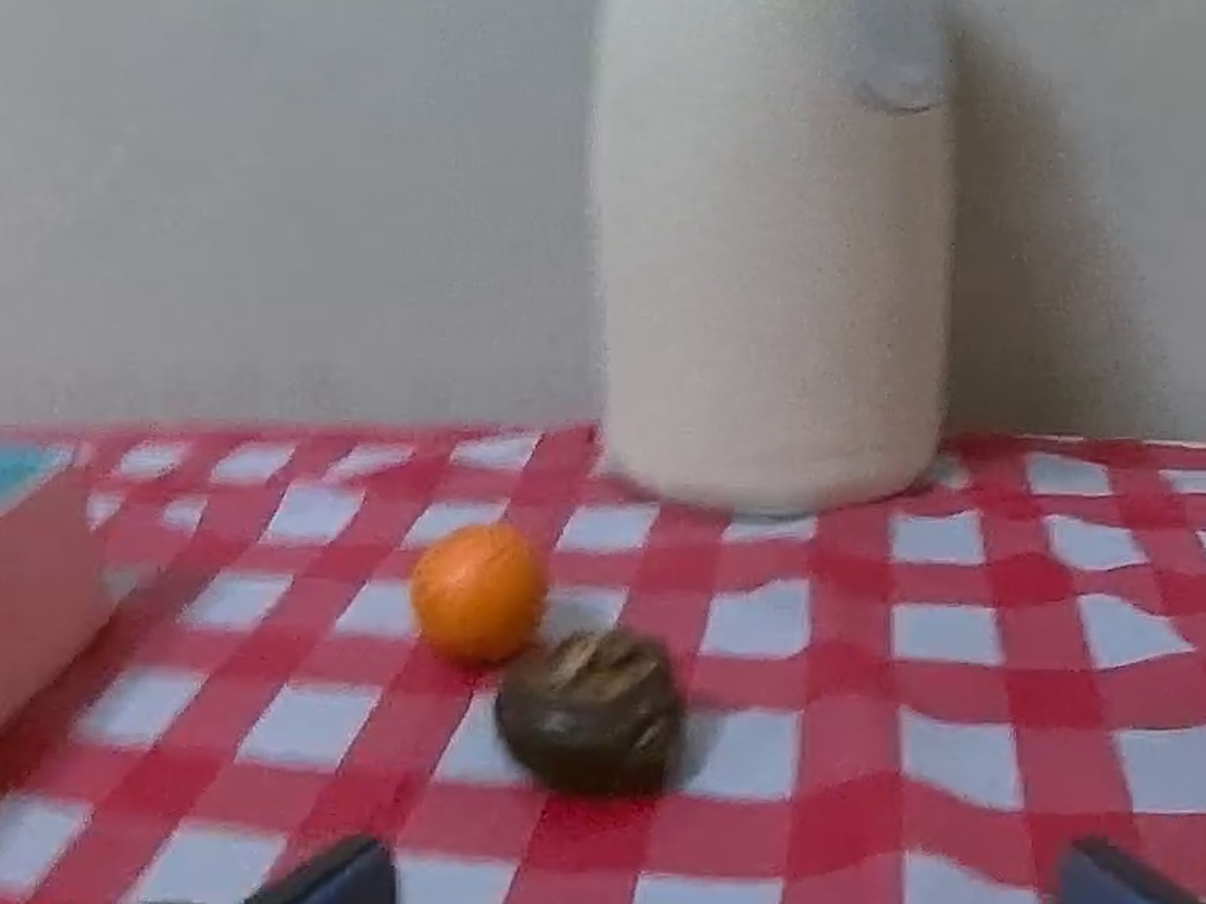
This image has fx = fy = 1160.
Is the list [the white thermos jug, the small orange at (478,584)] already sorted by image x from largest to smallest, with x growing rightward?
Yes.
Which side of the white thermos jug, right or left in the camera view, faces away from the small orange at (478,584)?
Right.
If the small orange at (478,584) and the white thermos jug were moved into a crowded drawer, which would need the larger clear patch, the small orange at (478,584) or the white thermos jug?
The white thermos jug.
